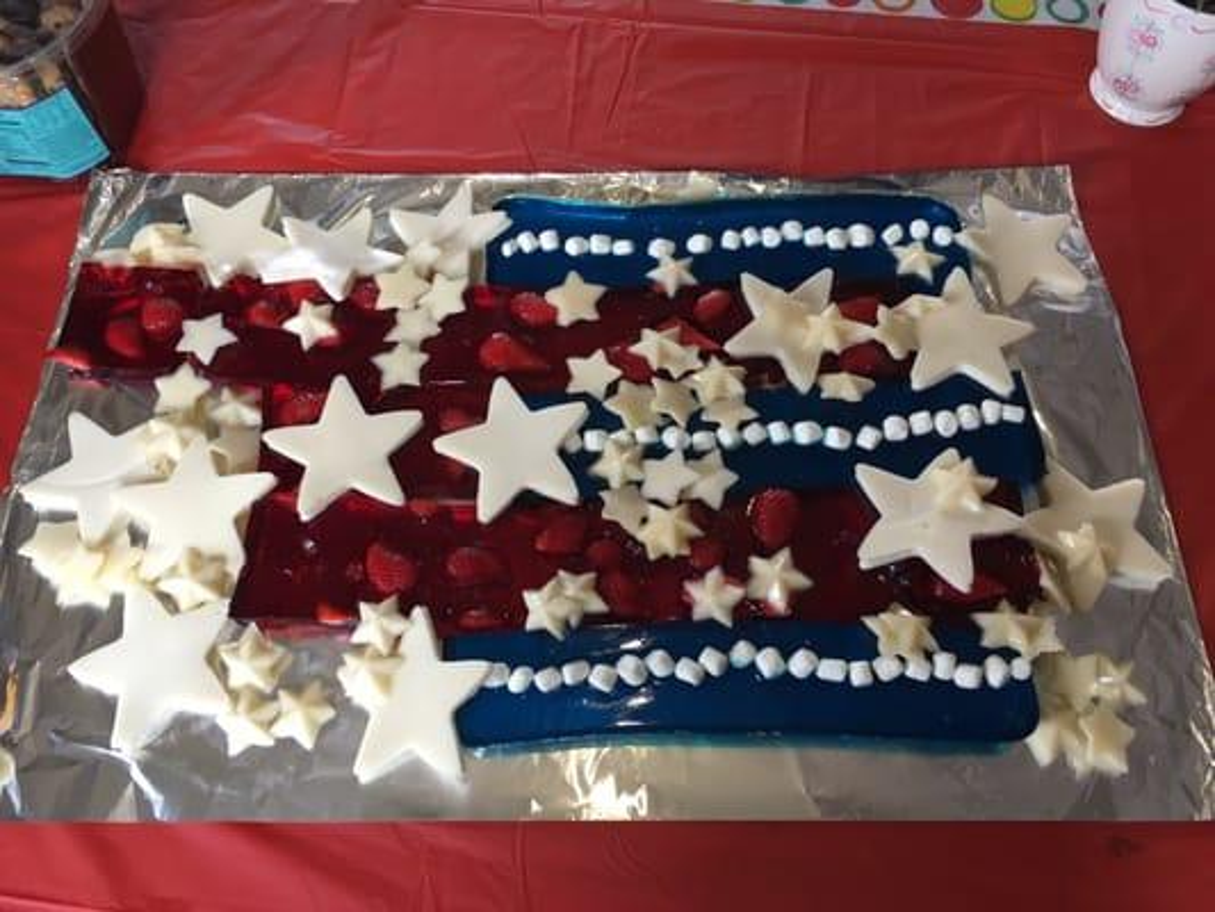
How much greater is the camera distance to the spot at pixel 1063,158 than to the blue jello section at 735,689 (inches)? Digits only. 7.2
Estimate the distance between the camera and the star shaped candy at 418,707. Measure in inches. Digits only. 31.0
does the spot at pixel 1038,703 sit further than 20 in away from the lens
Yes or no? Yes.
Tell me the distance from the viewpoint to the spot at pixel 160,689. Measure in inches. Digits only. 31.2
the depth at the spot at pixel 792,432 (inches)? Digits only. 33.4
Using depth, how far is the blue jello section at 735,689 from the spot at pixel 1063,158 (inches)? Digits only. 14.6
